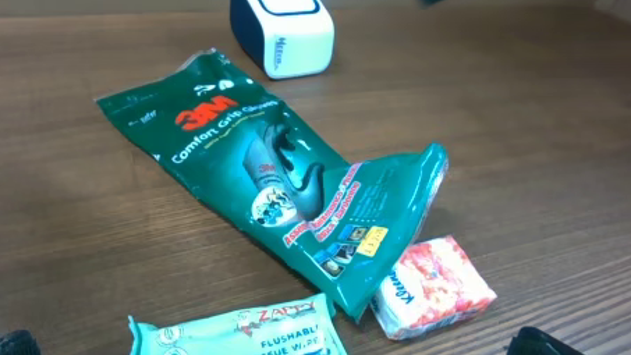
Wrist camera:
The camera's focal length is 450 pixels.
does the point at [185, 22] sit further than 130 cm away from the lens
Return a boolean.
False

